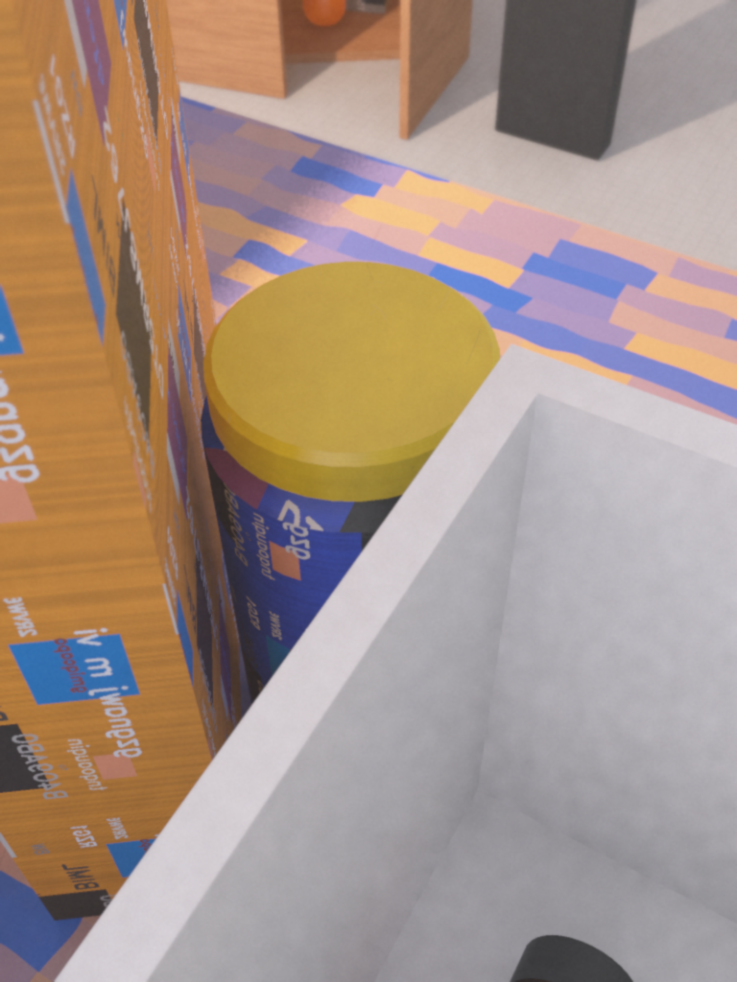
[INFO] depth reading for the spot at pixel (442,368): 23.5 centimeters
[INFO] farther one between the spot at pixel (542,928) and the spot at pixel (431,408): the spot at pixel (542,928)
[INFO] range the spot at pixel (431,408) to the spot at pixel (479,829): 14.9 centimeters
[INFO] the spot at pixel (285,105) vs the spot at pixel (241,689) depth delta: 140.6 centimeters
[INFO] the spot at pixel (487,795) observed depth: 32.5 centimeters
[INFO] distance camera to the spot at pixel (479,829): 31.9 centimeters
